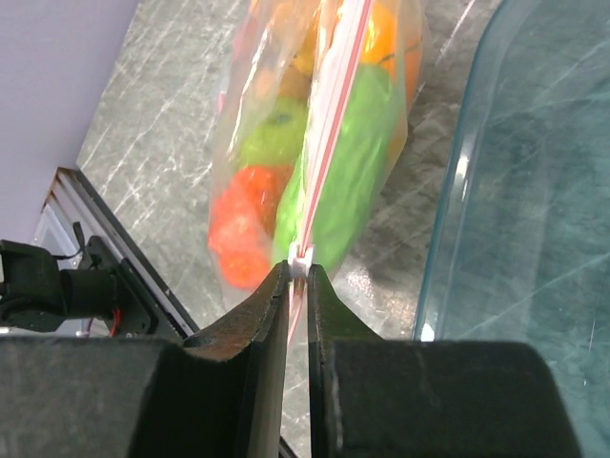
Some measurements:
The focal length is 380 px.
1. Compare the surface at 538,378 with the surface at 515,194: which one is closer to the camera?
The surface at 538,378
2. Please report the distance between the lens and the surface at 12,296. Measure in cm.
Approximately 36.4cm
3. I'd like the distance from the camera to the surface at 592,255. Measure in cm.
Approximately 21.8cm
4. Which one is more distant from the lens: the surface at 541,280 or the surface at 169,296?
The surface at 169,296
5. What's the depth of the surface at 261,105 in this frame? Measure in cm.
Approximately 22.2cm
